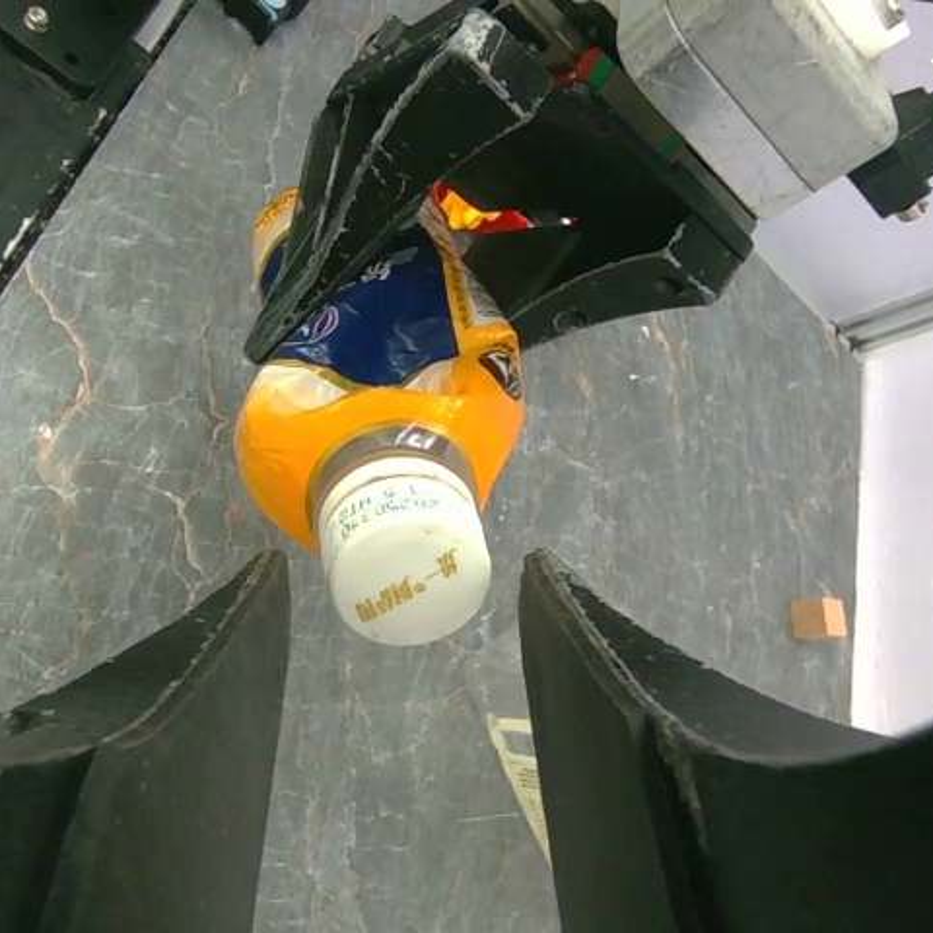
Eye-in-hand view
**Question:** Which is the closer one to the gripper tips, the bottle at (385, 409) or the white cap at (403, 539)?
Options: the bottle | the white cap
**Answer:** the white cap

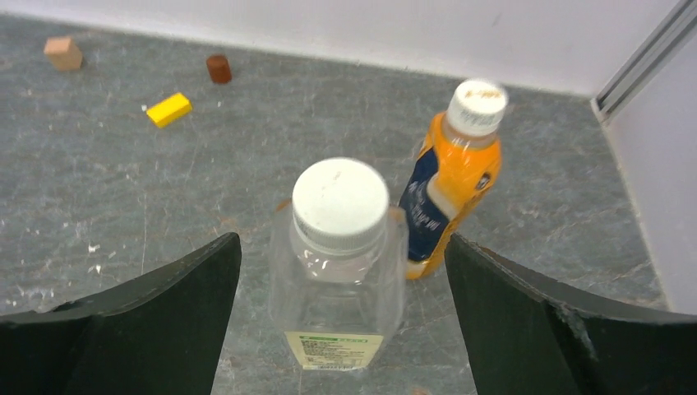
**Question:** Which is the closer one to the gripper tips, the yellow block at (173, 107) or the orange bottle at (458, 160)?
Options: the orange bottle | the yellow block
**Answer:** the orange bottle

